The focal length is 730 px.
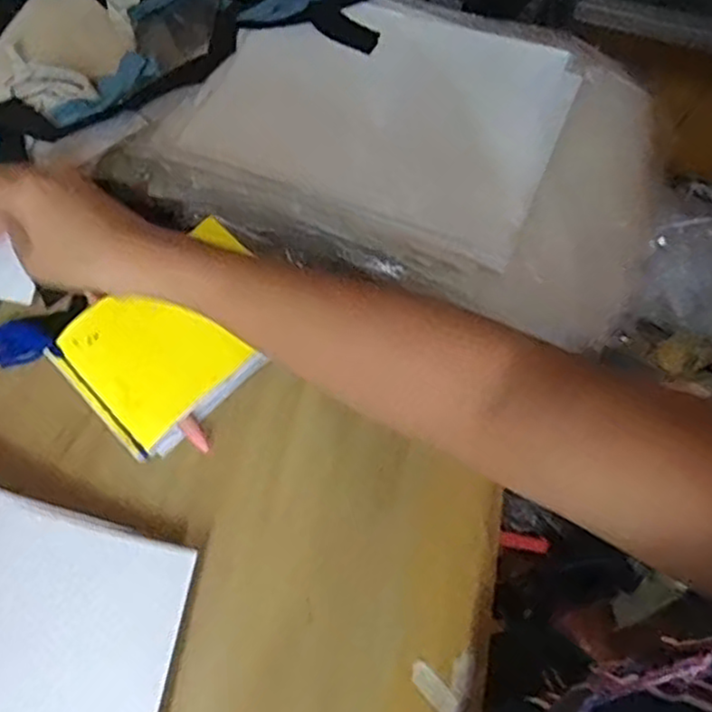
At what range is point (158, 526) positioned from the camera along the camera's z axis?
1.452ft

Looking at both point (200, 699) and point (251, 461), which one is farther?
point (251, 461)

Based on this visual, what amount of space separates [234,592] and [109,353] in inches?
6.59

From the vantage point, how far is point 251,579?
0.442 metres

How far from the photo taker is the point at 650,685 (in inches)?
9.30

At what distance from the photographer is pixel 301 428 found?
474 mm

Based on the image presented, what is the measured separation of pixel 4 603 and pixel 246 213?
0.929ft

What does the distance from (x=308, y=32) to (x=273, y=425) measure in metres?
0.324

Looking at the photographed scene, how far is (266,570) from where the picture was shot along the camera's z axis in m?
0.446

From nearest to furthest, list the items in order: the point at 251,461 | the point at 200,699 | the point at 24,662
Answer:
the point at 24,662 → the point at 200,699 → the point at 251,461

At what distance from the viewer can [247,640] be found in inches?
16.92

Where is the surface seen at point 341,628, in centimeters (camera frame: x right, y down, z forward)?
(-1.0, 15.5, 44.1)

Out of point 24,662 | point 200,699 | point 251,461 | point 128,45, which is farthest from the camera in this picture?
point 128,45

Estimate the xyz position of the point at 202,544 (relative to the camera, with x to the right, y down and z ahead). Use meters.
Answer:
(-0.093, 0.111, 0.443)

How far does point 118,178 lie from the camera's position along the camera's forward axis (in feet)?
1.673

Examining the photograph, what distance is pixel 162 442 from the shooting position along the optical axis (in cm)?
45.3

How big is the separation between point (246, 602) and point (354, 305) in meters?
0.193

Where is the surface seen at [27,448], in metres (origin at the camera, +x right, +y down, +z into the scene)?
(-0.205, 0.057, 0.447)

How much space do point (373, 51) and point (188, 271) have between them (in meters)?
0.315

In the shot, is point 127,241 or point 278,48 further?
point 278,48

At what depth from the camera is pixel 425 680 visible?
1.419ft

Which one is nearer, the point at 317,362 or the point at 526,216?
the point at 317,362

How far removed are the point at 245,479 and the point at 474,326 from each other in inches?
7.33
